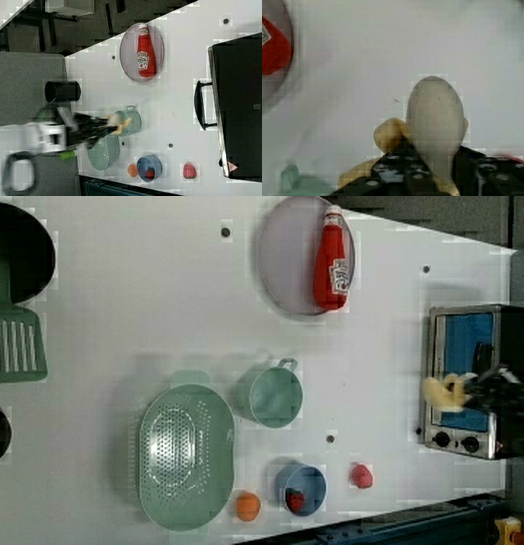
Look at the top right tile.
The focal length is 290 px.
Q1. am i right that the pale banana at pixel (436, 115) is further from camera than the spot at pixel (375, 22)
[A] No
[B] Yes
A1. A

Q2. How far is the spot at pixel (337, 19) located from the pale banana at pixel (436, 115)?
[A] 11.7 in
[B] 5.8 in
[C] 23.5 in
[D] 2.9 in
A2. A

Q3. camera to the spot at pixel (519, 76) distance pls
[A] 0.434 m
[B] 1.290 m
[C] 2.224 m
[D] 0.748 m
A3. A

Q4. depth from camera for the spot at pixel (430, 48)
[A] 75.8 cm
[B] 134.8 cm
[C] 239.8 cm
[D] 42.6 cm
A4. D

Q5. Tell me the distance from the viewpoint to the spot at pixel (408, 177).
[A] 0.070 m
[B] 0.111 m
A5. B

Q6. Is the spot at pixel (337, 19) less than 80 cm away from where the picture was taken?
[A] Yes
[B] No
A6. A

